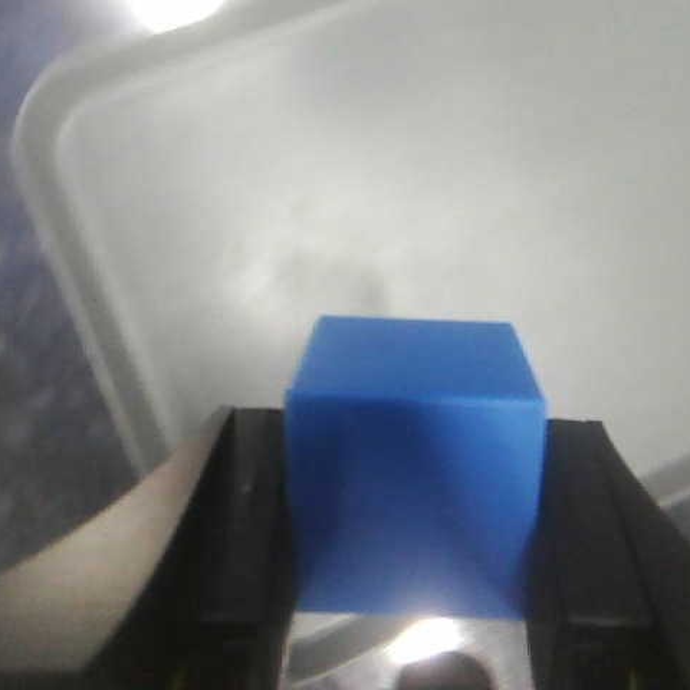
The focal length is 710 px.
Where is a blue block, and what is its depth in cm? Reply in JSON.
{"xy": [417, 420], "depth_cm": 9.7}
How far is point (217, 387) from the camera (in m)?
0.271
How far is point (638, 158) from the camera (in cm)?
29.2
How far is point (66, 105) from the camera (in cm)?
26.2
